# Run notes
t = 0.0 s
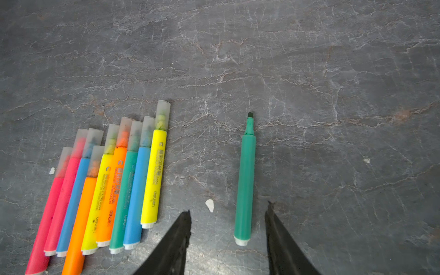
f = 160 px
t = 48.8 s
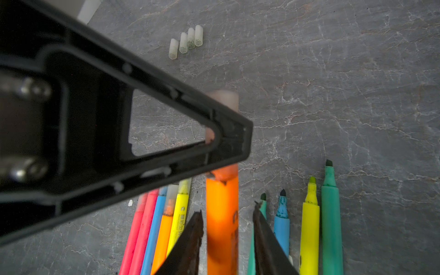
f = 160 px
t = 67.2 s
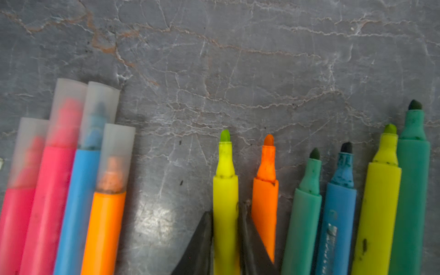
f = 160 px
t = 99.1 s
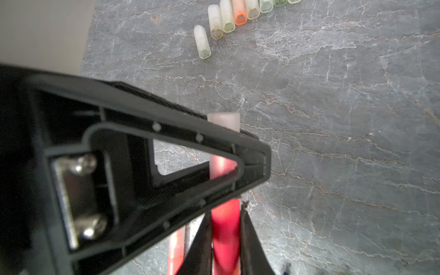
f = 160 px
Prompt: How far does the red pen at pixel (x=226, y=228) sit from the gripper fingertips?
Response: 1.8 cm

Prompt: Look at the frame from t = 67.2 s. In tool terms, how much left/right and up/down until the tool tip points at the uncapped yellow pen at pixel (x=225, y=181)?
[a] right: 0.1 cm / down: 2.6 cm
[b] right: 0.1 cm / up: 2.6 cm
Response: b

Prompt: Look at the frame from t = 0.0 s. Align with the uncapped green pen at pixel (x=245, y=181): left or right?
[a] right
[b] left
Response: a

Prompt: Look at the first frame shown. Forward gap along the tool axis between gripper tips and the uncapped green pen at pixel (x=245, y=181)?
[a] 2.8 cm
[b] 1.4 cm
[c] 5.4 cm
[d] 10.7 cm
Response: c

